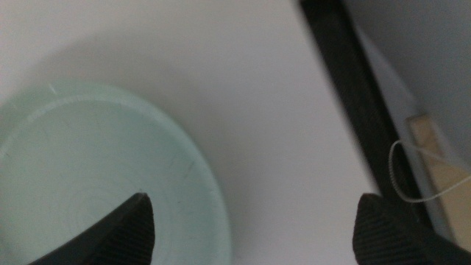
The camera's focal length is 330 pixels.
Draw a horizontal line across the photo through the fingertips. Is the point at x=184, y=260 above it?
No.
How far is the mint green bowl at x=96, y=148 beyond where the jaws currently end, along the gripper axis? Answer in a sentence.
Only counting the approach direction, the mint green bowl at x=96, y=148 is forward of the fingertip plane by 3.6 inches.
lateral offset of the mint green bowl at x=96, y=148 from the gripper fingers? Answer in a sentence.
The left-right offset of the mint green bowl at x=96, y=148 with respect to the end effector is 3.7 inches to the left.
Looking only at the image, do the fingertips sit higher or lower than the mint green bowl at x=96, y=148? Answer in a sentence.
In the image, the fingertips appear lower than the mint green bowl at x=96, y=148.
